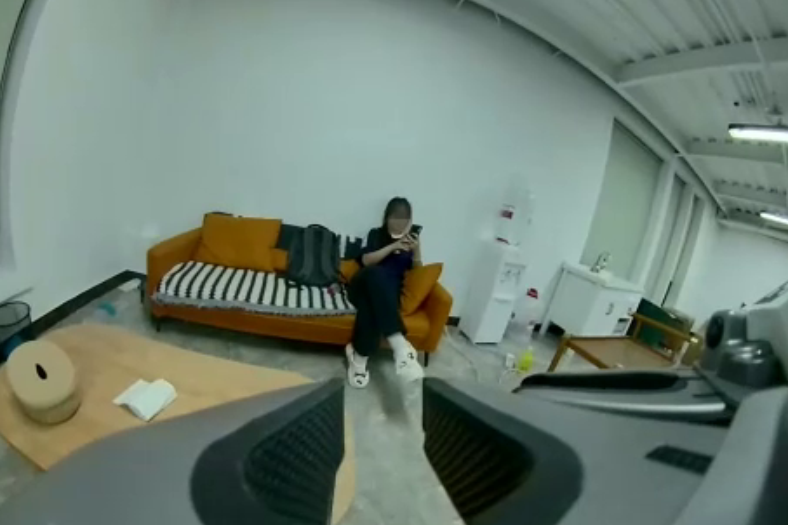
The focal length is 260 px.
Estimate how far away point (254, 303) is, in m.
1.22
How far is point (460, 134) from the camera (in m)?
1.85
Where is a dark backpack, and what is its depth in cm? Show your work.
Position in the image: (315, 249)
Edge pixels: (289, 255), (338, 255)
Size in the image = 338 - 289 = 49 px
Actual size ≈ 31.4 cm
Distance = focal length * actual size / size in the image = 260 * 31.4 / 49 = 166.6 cm
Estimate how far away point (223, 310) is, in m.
1.20
